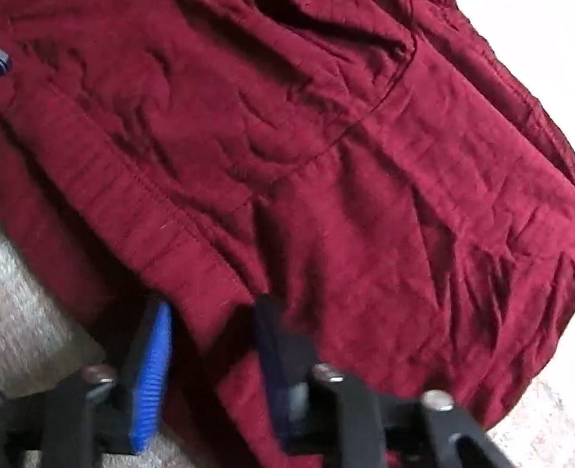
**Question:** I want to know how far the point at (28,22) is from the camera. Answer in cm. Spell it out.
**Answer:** Thirteen centimetres.

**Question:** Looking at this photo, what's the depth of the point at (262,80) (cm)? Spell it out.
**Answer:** Fourteen centimetres.

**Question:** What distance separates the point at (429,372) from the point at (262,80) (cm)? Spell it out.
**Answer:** Thirteen centimetres.

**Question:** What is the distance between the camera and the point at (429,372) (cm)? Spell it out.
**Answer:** Thirteen centimetres.

